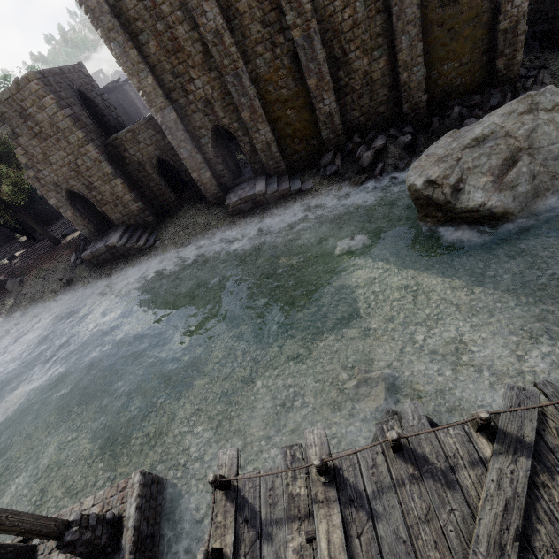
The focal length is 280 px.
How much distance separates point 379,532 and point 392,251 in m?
10.7

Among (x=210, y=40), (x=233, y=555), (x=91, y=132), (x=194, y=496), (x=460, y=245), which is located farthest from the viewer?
(x=91, y=132)

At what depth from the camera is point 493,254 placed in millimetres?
11039

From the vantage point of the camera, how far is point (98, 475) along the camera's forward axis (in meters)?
10.5

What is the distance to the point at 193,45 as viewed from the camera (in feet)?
50.9

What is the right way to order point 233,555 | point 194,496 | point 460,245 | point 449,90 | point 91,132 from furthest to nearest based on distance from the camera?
point 91,132, point 449,90, point 460,245, point 194,496, point 233,555

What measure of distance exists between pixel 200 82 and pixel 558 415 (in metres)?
20.6

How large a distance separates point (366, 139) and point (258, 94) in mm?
7125

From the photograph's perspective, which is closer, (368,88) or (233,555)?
(233,555)

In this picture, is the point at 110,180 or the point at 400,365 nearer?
the point at 400,365

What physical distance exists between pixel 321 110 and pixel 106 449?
67.1ft

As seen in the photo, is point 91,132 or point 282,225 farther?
point 91,132

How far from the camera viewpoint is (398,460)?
538cm

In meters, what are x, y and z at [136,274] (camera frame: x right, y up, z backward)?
(-10.05, 0.33, -19.89)

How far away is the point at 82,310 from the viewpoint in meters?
19.4

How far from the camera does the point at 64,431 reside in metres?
12.8

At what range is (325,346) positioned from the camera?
10.9m

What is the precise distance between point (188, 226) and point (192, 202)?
2977mm

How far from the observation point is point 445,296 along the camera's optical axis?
1050 cm

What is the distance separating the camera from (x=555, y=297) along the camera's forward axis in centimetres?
900

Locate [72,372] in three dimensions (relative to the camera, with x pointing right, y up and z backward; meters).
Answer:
(-11.47, -5.17, -15.62)

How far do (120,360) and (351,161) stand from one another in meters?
17.8

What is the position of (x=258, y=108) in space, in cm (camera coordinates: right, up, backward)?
(-126, 1038, -1719)
